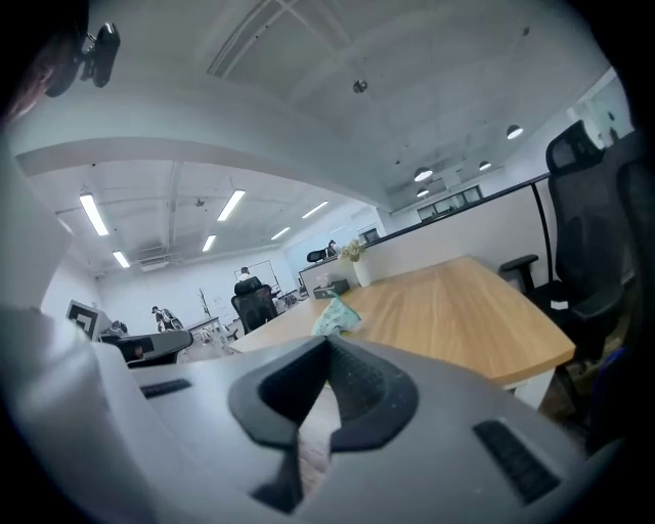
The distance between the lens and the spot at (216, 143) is 90.6 centimeters.
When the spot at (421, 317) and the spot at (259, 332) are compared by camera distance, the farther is the spot at (259, 332).
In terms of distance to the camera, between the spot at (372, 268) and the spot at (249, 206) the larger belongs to the spot at (249, 206).
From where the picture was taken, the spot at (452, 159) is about 390.9 centimeters away.
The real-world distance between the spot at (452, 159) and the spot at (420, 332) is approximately 656.0 centimeters.
